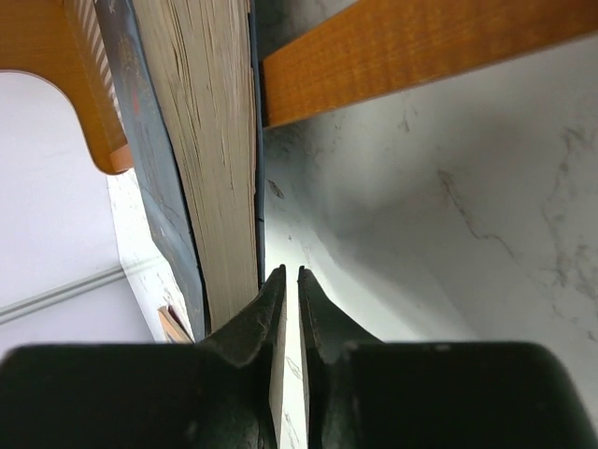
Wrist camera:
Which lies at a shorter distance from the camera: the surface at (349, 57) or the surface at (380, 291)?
The surface at (349, 57).
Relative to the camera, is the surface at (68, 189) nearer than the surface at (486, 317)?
Nope.
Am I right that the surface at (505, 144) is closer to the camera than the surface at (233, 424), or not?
Nope.
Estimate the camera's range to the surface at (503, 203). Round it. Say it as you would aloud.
Four inches.
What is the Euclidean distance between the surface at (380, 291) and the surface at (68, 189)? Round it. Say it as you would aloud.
Twenty-five inches.
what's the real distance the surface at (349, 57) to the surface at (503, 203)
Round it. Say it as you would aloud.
Two inches.
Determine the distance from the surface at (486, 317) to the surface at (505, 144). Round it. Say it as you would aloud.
Two inches.
